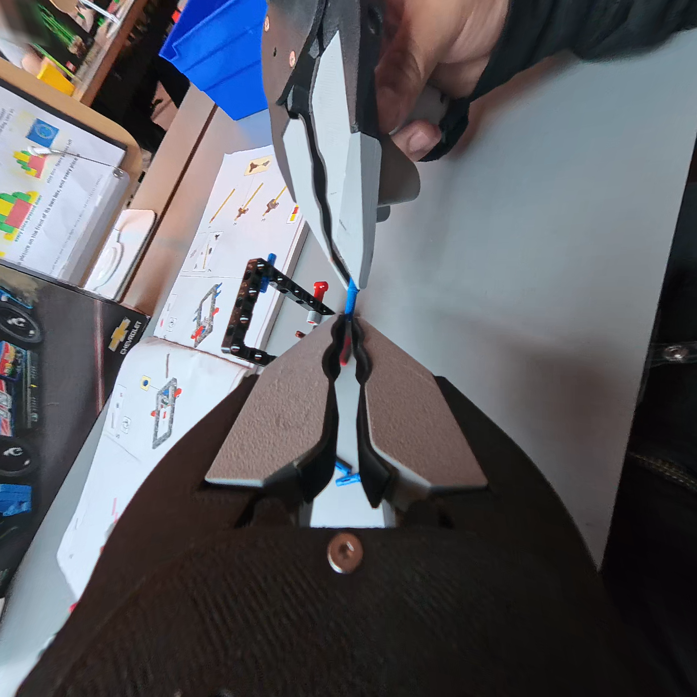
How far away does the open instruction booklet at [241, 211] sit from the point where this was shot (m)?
0.35 metres
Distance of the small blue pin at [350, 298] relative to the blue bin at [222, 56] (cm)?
40 centimetres
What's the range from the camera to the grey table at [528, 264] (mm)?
174 millimetres
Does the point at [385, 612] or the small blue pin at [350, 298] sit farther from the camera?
The small blue pin at [350, 298]
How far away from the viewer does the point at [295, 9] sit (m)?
0.13 metres
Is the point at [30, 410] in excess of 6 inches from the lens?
Yes
